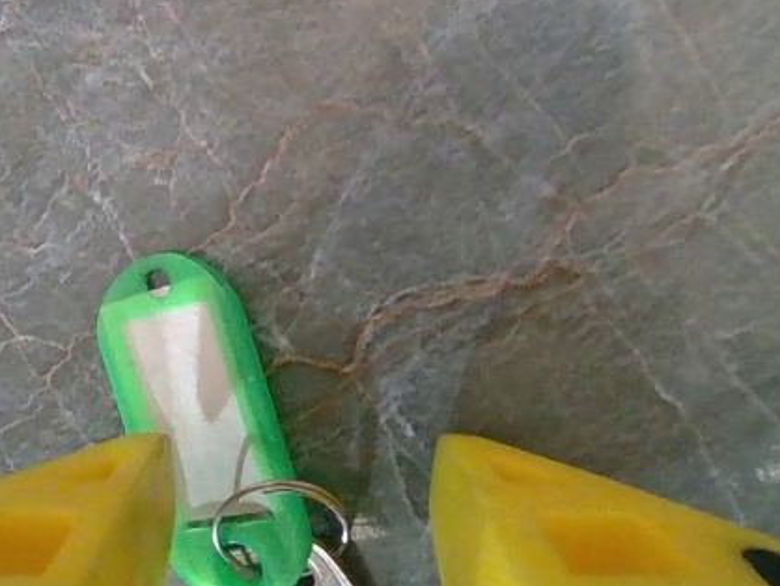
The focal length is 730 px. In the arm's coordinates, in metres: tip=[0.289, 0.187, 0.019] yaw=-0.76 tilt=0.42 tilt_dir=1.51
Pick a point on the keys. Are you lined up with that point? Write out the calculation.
Keys: pixel (189, 405)
Spot straight below the gripper: (312, 459)
Gap right in the picture ≈ -0.016 m
Gap up in the picture ≈ 0.007 m
Picture right, in the arm's axes = (cos(yaw), sin(yaw)) = (cos(-0.76), sin(-0.76)) = (0.725, -0.689)
Picture up, in the arm's axes = (-sin(yaw), cos(yaw)) = (0.689, 0.725)
Move = gap right × picture right + gap up × picture up = -0.016 × (0.725, -0.689) + 0.007 × (0.689, 0.725) = (-0.007, 0.016) m
New position = tip + move = (0.289, 0.187) + (-0.007, 0.016) = (0.282, 0.203) m
Length of the move = √((-0.007)² + 0.016²) = 0.017 m
Lined up (within 0.02 m)? 0.017 < 0.02, so yes
